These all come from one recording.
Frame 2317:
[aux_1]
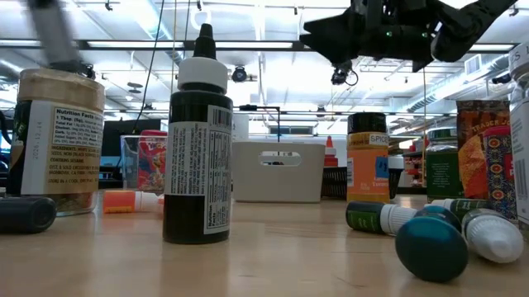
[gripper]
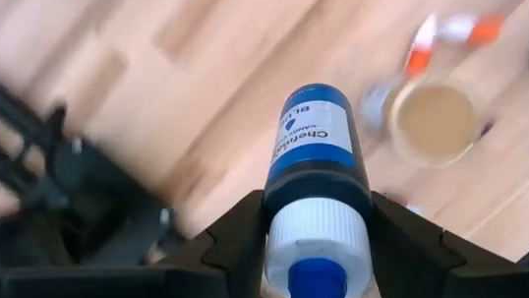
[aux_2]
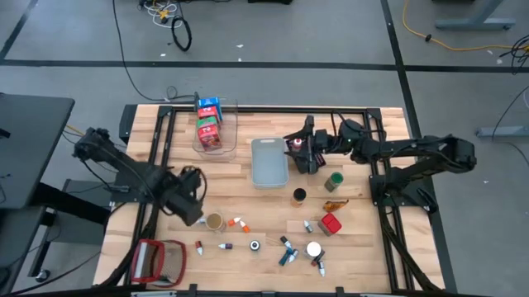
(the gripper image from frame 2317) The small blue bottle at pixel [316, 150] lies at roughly 10 centimeters from the camera.
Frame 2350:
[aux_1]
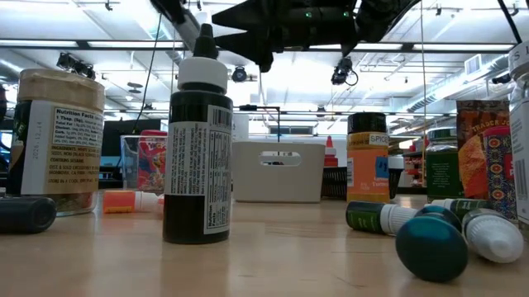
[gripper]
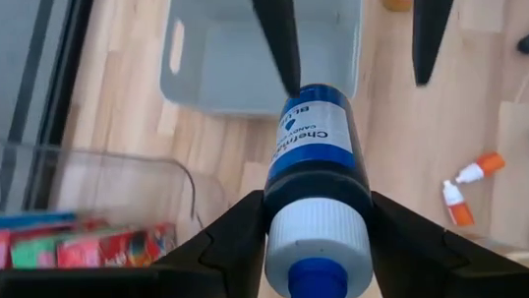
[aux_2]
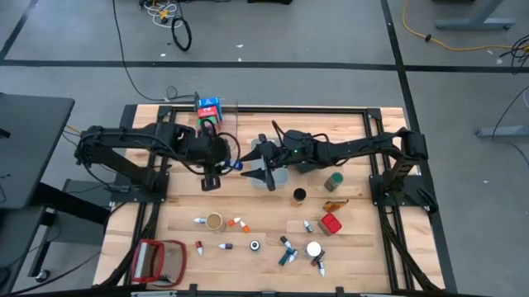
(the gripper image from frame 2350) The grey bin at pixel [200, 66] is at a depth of 40 centimeters.
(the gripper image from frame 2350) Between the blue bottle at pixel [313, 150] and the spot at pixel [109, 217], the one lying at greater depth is the spot at pixel [109, 217].
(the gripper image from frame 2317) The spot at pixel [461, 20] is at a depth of 28 centimeters.
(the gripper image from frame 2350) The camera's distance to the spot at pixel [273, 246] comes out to 8 centimeters.
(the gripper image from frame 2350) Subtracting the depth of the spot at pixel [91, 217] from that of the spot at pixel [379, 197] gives -31 centimeters.
